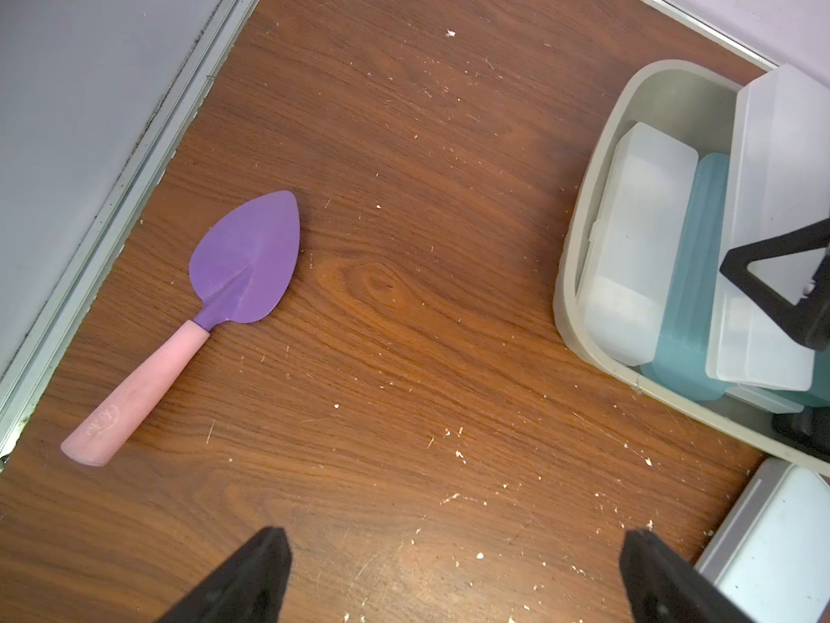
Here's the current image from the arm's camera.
Going from the pale blue-grey pencil case at x=780, y=544 to the pink handle at x=140, y=391, what are the camera-frame left/right, up/down and forward/back distances? (in centimetres)
47.9 centimetres left / 12.5 centimetres up / 4.7 centimetres back
If the robot moves its gripper to the left, does the gripper head toward the greyish-beige storage box at x=566, y=270? Yes or no?
No
From the long translucent white pencil case at x=775, y=204, in which camera directions and by how much does the pale blue-grey pencil case at x=780, y=544 lie? Left/right, up/down, forward/back please. (in centimetres)
6.0 centimetres right / 23.9 centimetres down / 5.9 centimetres forward
The direction from the pale blue-grey pencil case at x=780, y=544 to the greyish-beige storage box at x=566, y=270 in the image: down or up?
Up
